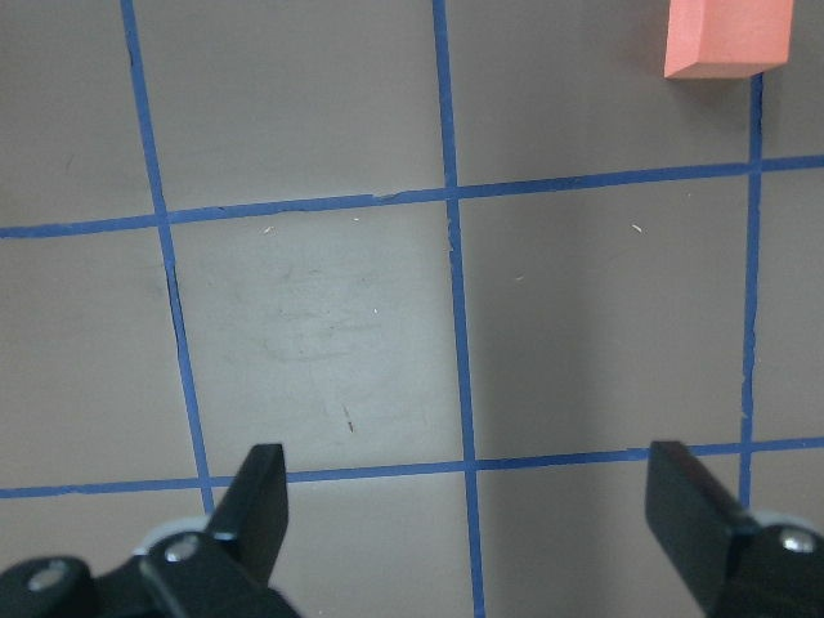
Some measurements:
How far must the jaws travel forward to reach the level of the orange block? Use meters. Roughly is fine.
Answer: Approx. 0.29 m
Give me the side offset to the orange block, measured from the fingertips. Use meters. Roughly is fine.
Answer: Right 0.18 m
In the wrist cam, what up/down offset separates the end effector's pointing axis from the orange block? Use meters. Roughly is fine.
Answer: Up 0.16 m
